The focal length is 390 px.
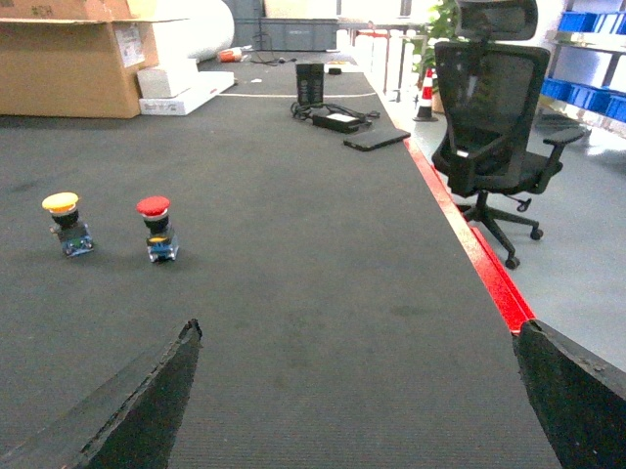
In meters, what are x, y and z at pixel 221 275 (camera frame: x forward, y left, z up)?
(0.487, 0.122, -0.039)

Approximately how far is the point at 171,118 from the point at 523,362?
1211 millimetres

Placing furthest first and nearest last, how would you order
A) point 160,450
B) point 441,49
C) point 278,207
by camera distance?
point 441,49, point 278,207, point 160,450

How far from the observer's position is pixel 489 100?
159.9 centimetres

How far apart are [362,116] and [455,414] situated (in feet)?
2.893

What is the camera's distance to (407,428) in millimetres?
315

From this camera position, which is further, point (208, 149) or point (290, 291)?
point (208, 149)

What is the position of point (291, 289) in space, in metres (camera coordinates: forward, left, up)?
(0.465, 0.033, -0.055)

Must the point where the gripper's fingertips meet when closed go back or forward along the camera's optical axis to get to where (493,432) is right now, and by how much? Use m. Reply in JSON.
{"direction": "forward", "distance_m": 0.212}

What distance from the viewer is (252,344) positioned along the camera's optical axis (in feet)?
1.277

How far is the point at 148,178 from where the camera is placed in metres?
0.764

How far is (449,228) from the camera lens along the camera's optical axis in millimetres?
613

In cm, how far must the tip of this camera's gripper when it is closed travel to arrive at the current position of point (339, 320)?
32.4

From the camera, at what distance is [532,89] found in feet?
4.819

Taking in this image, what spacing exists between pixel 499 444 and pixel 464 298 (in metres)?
0.181

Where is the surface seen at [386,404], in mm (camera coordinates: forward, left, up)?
(334, -57, -137)

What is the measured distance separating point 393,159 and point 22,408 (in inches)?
29.85

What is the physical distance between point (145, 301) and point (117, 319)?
0.034 metres

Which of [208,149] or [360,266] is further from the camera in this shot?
[208,149]

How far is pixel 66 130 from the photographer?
3.379ft

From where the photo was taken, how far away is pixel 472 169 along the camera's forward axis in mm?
1747

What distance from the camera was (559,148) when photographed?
1.686m

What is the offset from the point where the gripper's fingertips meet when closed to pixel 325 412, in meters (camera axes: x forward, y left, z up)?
(0.225, 0.005, -0.118)

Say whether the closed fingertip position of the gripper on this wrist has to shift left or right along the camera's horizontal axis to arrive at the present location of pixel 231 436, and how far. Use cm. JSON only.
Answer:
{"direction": "left", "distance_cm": 7.8}

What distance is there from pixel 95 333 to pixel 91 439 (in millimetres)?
392

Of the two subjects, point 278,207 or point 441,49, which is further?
point 441,49

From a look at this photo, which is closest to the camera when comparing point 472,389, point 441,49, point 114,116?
point 472,389
